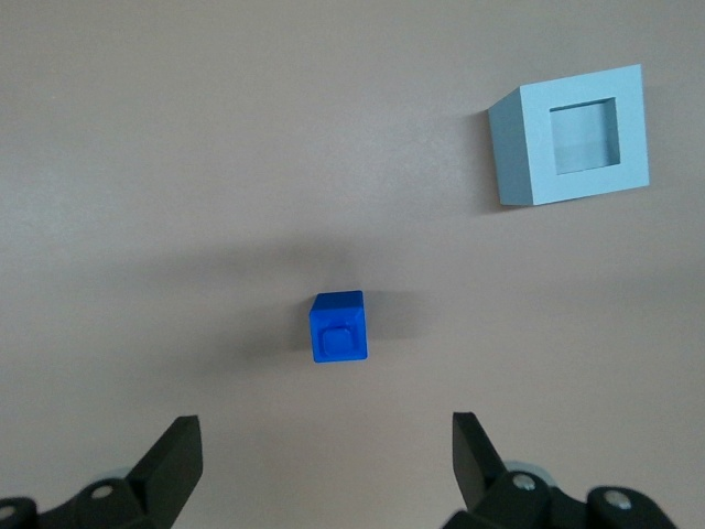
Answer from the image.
[request] Give me the range from the camera to the spot at <190, 510>.
1) 214 millimeters 2) 450 millimeters 3) 102 millimeters 4) 48 millimeters
[reply] 2)
[request] Estimate the distance that separates the spot at <331, 40> and the spot at <255, 346>.
1) 168 millimeters 2) 301 millimeters 3) 960 millimeters 4) 538 millimeters
[reply] 2)
[request] Could you figure out which of the spot at <204, 265> and the spot at <475, 464> is farther away?
1) the spot at <204, 265> 2) the spot at <475, 464>
[reply] 1)
[request] Distance of the spot at <516, 401> from the lens?
1) 219 millimeters 2) 432 millimeters 3) 111 millimeters
[reply] 2)
